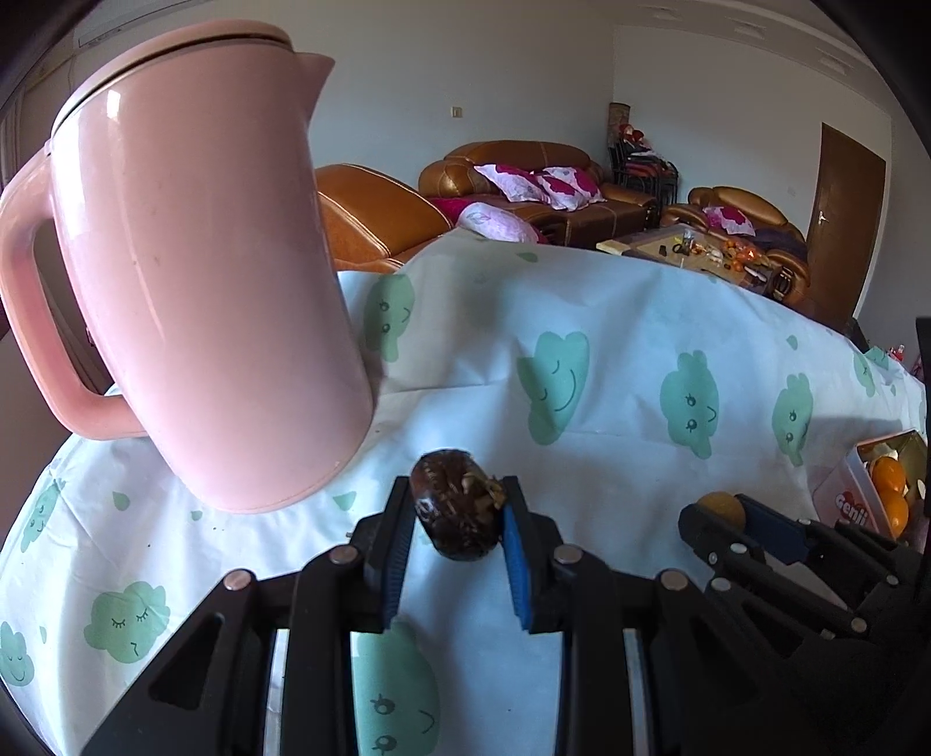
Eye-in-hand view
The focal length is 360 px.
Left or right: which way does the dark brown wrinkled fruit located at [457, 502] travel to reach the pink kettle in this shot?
left
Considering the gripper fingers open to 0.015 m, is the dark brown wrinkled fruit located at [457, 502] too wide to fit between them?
yep
